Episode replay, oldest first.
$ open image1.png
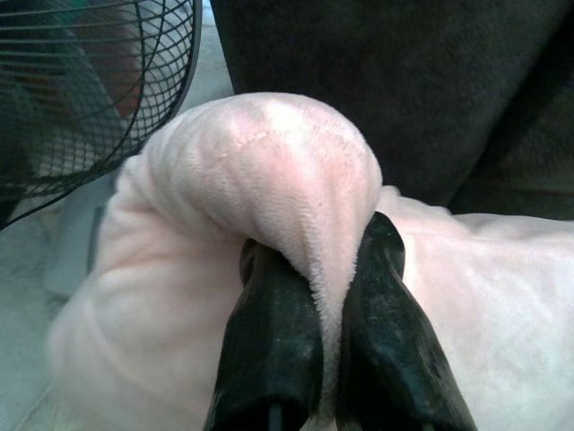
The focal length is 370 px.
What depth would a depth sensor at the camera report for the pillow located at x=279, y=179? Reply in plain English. 6.4 cm or so.
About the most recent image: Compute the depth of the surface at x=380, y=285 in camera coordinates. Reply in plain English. I'd estimate 6.2 cm.
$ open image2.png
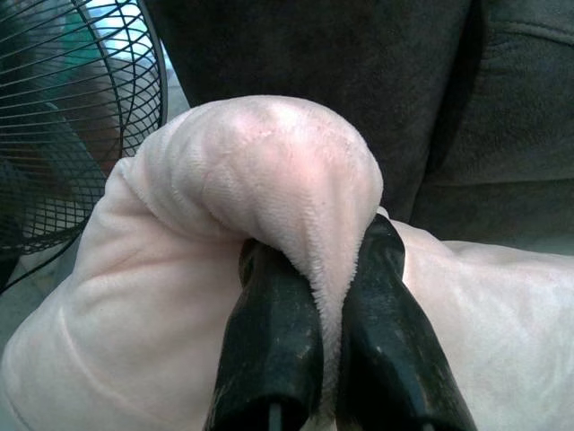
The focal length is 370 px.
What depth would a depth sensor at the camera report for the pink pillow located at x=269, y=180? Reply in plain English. Somewhere near 6.3 cm.
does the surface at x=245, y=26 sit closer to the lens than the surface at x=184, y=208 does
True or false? False
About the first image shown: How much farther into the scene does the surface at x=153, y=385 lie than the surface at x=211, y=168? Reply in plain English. Around 4.9 cm deeper.
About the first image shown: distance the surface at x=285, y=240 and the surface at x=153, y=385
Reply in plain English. ~8.9 cm
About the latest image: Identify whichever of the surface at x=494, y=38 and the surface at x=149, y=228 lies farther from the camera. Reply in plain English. The surface at x=494, y=38 is farther.
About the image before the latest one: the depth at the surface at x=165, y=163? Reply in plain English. Its depth is about 9.4 cm.
